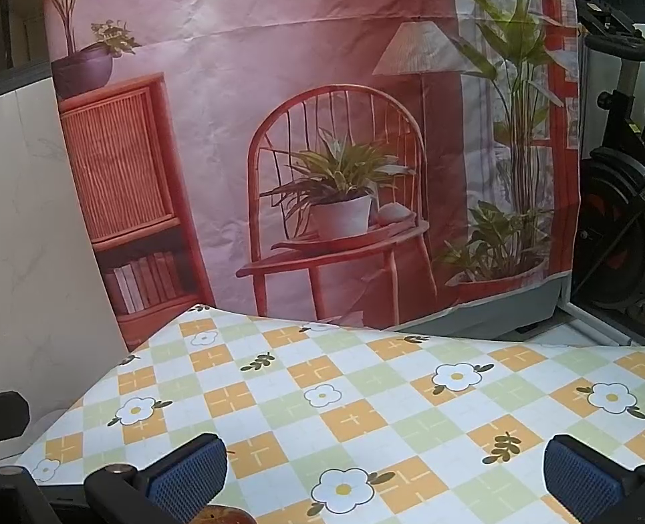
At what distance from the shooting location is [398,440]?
18.51 inches

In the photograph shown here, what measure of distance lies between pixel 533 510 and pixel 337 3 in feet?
3.151

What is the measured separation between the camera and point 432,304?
124.7 cm

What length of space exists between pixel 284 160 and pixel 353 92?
0.204m

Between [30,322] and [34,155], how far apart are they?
447 millimetres

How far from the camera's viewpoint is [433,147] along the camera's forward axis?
1119 mm

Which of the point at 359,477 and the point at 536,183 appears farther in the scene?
the point at 536,183

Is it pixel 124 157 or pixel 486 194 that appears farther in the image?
pixel 486 194

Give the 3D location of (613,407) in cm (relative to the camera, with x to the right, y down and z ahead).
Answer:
(30.4, 14.9, 44.4)

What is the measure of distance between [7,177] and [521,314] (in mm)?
1467

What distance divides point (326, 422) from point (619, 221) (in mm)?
1145

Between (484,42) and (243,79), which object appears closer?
(243,79)

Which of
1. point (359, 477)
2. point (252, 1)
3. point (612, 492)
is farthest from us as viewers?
point (252, 1)

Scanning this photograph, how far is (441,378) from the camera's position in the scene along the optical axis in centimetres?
55.5

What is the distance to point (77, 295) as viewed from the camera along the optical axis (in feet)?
4.016

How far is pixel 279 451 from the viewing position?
480 millimetres

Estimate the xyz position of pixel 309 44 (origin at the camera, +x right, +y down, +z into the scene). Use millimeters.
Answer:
(-36, -443, 951)

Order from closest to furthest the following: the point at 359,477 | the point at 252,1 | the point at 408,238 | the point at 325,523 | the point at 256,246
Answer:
the point at 325,523 < the point at 359,477 < the point at 252,1 < the point at 256,246 < the point at 408,238

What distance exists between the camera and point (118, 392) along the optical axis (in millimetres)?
622

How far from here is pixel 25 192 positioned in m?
1.110

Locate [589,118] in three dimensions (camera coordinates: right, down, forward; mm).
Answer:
(788, -457, 1316)

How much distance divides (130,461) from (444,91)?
981 mm

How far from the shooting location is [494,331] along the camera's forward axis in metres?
1.349
